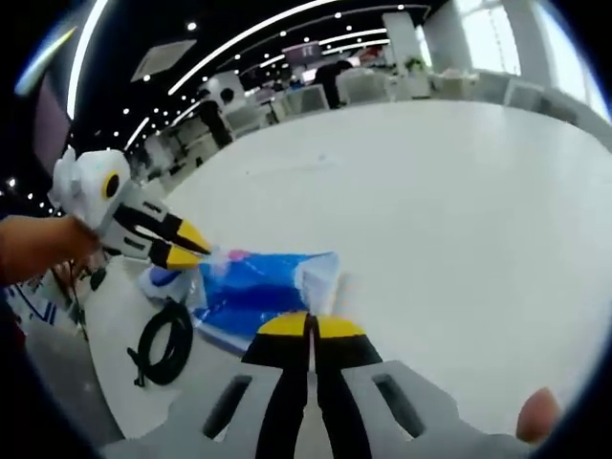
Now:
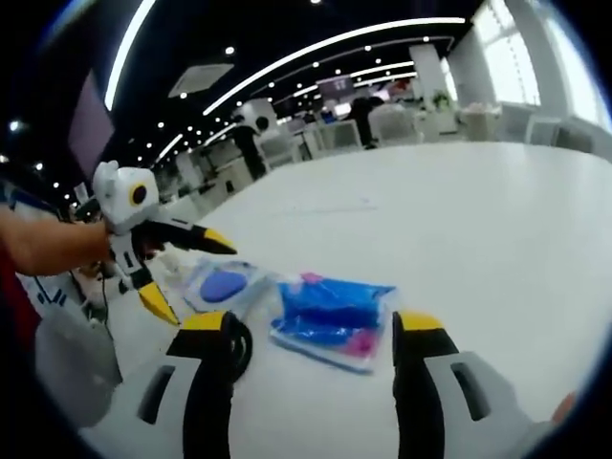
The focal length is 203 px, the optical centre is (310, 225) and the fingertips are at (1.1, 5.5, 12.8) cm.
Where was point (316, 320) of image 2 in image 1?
[242, 306]
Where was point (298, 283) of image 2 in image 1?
[224, 263]
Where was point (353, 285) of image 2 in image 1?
[280, 258]
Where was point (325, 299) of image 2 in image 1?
[250, 279]
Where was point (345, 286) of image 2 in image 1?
[272, 261]
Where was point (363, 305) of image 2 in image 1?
[286, 282]
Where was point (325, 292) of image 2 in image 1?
[250, 270]
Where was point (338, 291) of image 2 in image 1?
[265, 267]
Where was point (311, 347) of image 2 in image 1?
[236, 339]
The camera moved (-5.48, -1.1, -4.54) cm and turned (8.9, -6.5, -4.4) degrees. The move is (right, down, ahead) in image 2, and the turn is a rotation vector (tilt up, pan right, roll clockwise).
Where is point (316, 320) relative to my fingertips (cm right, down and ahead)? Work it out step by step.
In image 1: (242, 306)
Lens distortion: too large to triangulate
Depth: about 20.4 cm
Right of the camera: about 0.6 cm
Down from the camera: about 10.4 cm
Offset = (right, down, depth) - fingertips = (0.6, 10.4, 20.4) - (1.1, 5.5, 12.8) = (-0.5, 4.9, 7.6) cm
If I closed now, would that point be between the fingertips? no
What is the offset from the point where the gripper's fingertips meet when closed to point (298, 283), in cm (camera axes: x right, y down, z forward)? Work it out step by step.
In image 1: (224, 263)
Lens distortion: too large to triangulate
Depth: about 25.3 cm
Right of the camera: about -1.5 cm
Down from the camera: about 7.4 cm
Offset = (right, down, depth) - fingertips = (-1.5, 7.4, 25.3) - (1.1, 5.5, 12.8) = (-2.6, 1.9, 12.5) cm
If I closed now, would that point be between the fingertips? no
